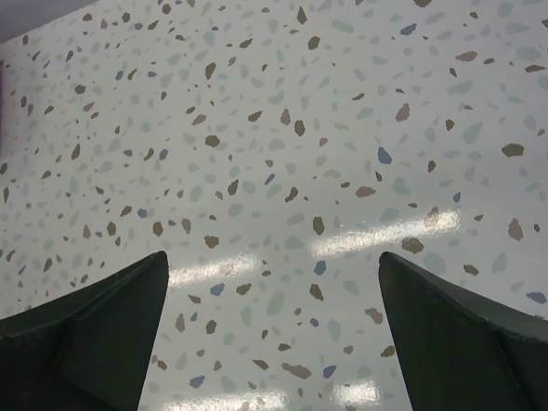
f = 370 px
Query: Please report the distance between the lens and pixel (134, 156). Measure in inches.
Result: Maybe 19 in.
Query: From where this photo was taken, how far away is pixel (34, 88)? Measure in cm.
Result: Looks like 58 cm.
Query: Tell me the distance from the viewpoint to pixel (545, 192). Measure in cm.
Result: 34 cm from the camera.
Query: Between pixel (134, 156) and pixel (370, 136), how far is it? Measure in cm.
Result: Close to 31 cm.
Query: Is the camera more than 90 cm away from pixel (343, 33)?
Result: no
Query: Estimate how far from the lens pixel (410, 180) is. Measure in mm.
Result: That's 380 mm.
